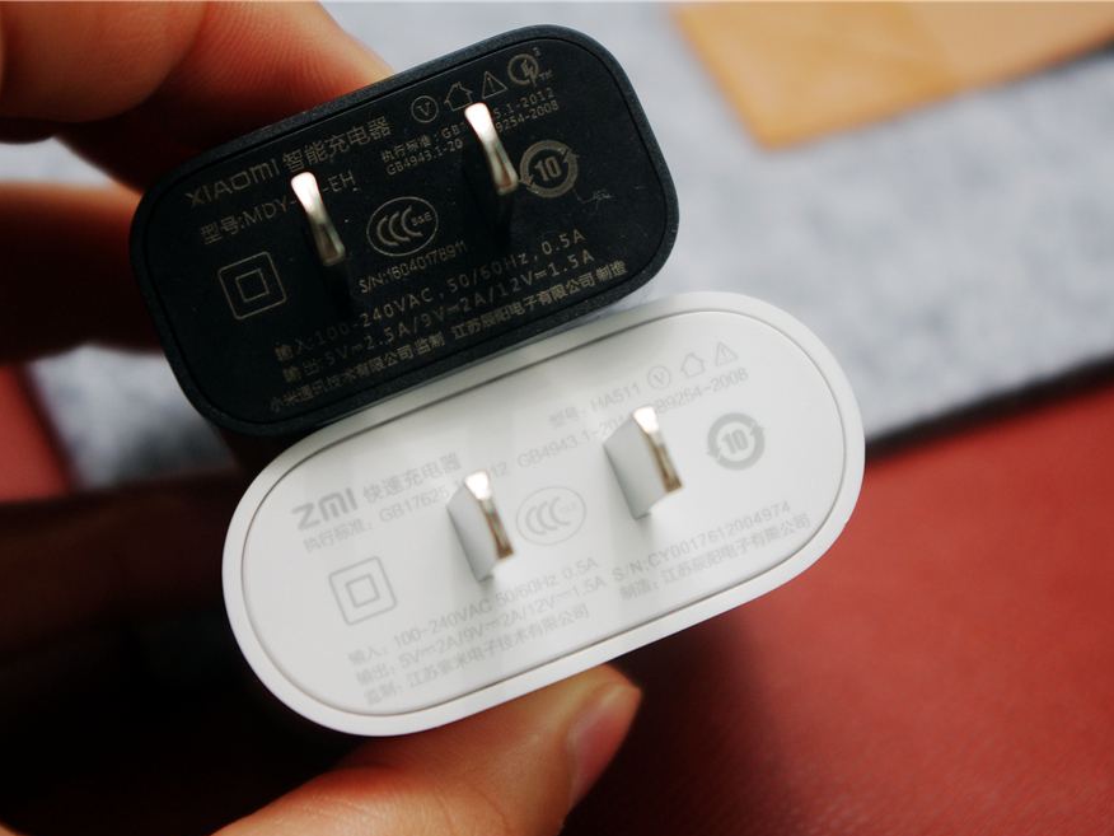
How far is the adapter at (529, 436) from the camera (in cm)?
23.1
